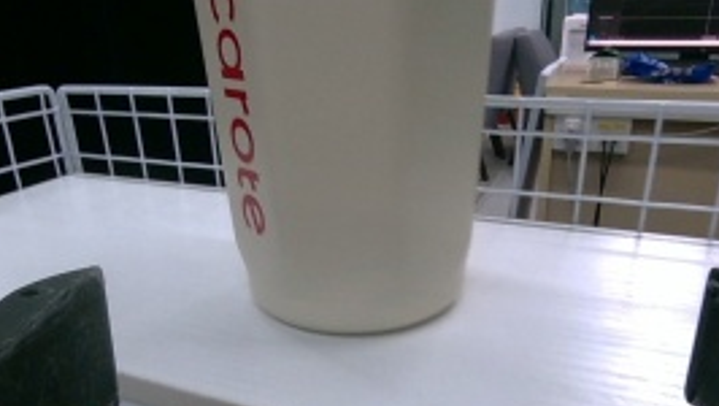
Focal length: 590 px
The image puts point (687,190) at a depth of 1392 mm.
Point (309,239) is at a depth of 158 mm.
Point (639,361) has a depth from the camera of 154 mm.
When point (144,47) and point (252,36) are compared by distance to the camera, the closer is point (252,36).
The range from the camera to point (363,174) is 150 mm.
